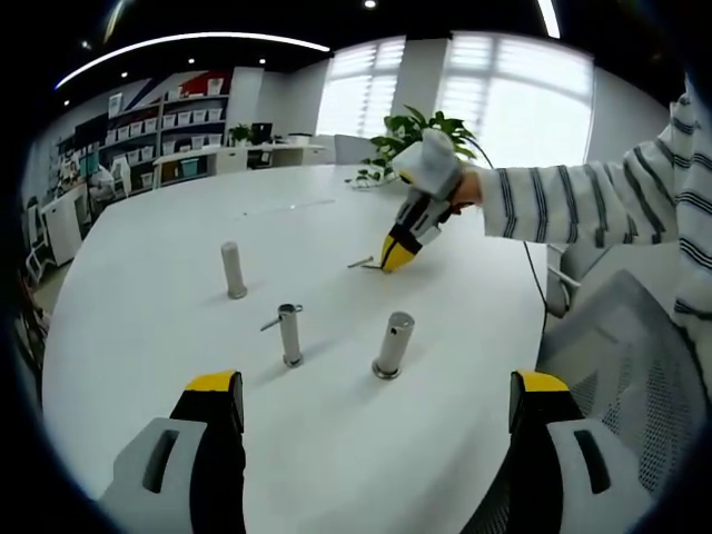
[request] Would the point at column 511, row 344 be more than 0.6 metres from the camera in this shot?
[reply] no
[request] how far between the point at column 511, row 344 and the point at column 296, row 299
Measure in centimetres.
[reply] roughly 27.5 centimetres
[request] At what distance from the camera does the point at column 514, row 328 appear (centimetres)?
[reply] roughly 28.6 centimetres
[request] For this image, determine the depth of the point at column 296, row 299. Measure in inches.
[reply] roughly 10.6 inches
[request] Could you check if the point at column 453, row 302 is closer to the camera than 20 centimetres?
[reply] no
